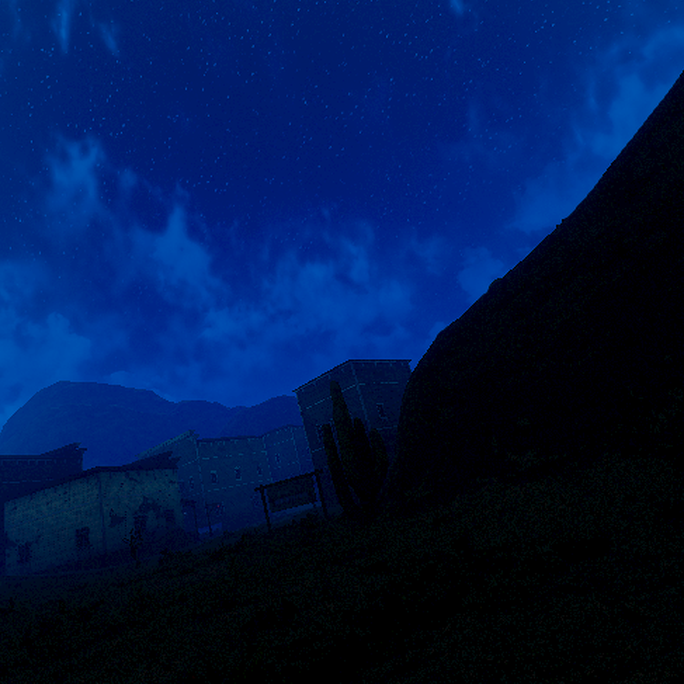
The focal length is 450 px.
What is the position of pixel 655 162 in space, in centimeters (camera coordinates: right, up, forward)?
(868, 499, 1294)

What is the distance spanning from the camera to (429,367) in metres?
15.6

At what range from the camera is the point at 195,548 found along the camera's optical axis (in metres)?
26.4

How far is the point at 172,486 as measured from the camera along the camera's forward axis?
140ft

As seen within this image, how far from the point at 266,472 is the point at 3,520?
3241 cm

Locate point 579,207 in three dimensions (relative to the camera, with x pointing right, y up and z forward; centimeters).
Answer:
(757, 431, 1477)

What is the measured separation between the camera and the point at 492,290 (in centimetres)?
1659

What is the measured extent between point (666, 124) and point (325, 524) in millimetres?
15990

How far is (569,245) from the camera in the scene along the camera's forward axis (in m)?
13.9

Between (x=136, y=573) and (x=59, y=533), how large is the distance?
22.5 metres

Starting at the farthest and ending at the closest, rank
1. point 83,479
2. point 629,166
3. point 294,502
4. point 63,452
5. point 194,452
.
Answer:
1. point 194,452
2. point 63,452
3. point 83,479
4. point 294,502
5. point 629,166

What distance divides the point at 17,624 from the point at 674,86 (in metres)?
23.0

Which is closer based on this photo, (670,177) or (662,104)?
(670,177)

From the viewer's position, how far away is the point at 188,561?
57.5 ft

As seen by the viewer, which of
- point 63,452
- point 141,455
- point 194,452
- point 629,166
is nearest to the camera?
point 629,166

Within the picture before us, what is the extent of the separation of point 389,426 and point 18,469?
1358 inches

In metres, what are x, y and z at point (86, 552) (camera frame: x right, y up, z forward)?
(-19.56, -16.12, 33.42)

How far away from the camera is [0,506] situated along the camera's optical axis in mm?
37742

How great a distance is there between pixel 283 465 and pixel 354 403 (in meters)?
44.4

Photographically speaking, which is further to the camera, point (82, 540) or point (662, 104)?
point (82, 540)

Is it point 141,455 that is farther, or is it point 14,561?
point 141,455

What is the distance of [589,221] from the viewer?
13.8 meters

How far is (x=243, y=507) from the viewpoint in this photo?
5856cm
